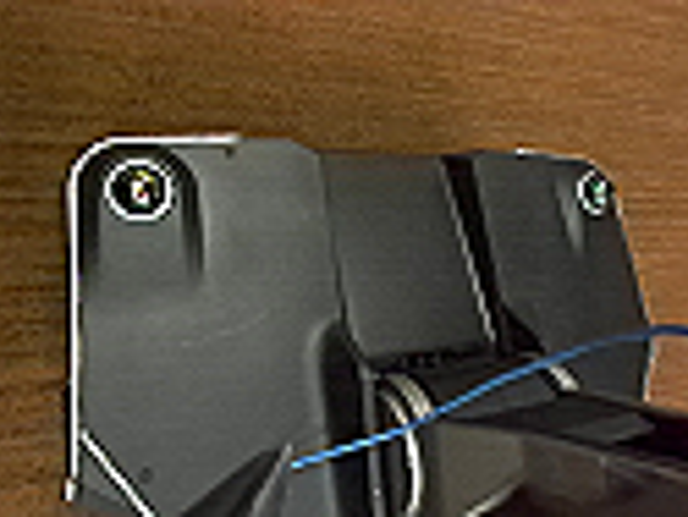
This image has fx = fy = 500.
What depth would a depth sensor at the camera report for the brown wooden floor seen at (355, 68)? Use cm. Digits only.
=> 70.0
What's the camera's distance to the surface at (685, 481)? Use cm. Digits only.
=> 21.4
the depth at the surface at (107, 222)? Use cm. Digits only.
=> 42.1
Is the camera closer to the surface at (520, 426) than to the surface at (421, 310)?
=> yes
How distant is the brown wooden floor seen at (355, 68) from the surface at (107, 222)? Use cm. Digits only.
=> 42.3
